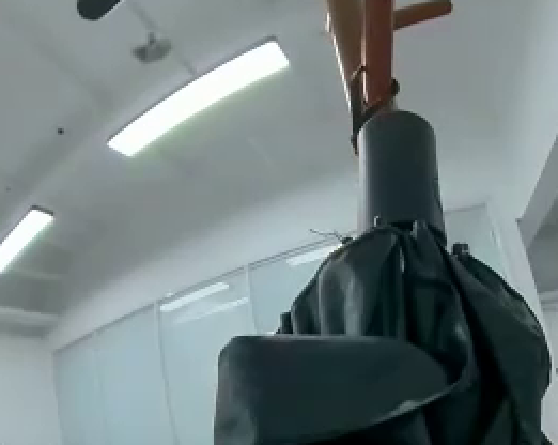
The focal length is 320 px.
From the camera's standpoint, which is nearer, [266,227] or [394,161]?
[394,161]

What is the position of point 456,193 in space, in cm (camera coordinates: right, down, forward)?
(131.7, -29.9, 233.0)

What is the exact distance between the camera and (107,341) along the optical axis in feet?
12.867

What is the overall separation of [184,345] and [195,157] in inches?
69.92

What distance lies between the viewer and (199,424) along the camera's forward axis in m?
2.844

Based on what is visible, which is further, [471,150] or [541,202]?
[471,150]

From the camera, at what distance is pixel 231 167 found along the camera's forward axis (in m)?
3.327

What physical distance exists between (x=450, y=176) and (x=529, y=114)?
848 millimetres

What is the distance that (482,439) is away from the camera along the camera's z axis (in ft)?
0.180

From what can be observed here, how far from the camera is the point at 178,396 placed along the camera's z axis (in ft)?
10.103

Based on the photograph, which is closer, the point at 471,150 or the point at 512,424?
the point at 512,424

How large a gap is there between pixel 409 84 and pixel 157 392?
12.212 ft

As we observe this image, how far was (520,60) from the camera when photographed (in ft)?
5.322

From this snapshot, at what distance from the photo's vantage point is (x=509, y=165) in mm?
2153

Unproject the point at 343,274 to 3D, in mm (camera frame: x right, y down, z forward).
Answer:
(17, 14, 88)

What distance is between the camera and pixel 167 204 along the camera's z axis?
12.249ft

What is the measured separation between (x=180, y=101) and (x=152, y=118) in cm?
23.2

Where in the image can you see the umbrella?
(403,360)
